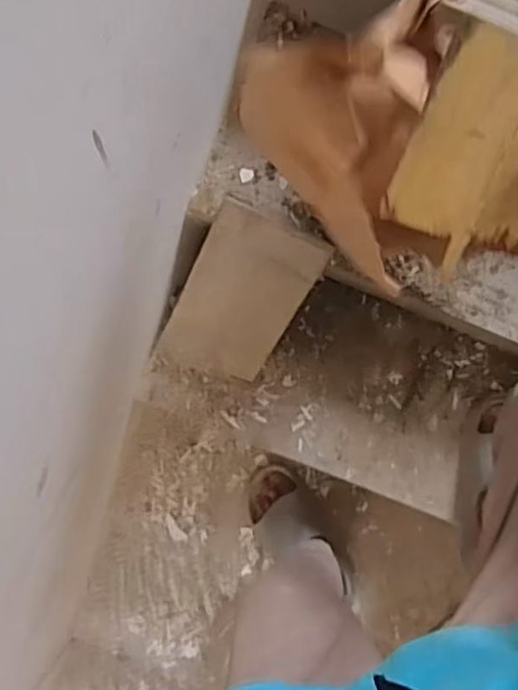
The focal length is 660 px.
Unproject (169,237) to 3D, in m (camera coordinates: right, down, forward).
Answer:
(-0.112, -0.138, 0.839)

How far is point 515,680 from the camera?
1.351ft

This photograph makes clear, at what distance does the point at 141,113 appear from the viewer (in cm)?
51.6

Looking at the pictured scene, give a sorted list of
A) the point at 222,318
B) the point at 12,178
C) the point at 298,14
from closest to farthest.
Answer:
the point at 12,178 < the point at 298,14 < the point at 222,318

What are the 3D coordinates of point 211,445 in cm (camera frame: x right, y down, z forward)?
(-7.9, 17.3, 117.5)

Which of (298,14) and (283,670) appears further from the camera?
(298,14)

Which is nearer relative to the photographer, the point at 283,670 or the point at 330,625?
the point at 283,670

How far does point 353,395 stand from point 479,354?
0.20m

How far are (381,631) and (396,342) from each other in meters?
0.54

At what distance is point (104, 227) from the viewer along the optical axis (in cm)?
56.0

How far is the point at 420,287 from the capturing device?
2.636 feet

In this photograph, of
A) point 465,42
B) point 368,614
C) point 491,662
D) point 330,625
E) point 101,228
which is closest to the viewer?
point 491,662

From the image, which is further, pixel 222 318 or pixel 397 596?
pixel 397 596

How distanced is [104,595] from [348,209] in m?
1.06

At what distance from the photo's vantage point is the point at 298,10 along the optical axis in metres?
0.78

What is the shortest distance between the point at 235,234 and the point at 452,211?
336 mm

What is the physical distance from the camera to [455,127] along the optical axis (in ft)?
1.72

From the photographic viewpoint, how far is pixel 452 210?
1.857 feet

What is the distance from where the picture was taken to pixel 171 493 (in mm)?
1181

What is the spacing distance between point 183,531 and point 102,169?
82.3 centimetres

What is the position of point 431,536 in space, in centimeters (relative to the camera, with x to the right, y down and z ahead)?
(30.9, 33.7, 116.7)

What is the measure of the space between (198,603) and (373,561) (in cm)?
39.2

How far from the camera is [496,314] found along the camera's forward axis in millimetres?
816
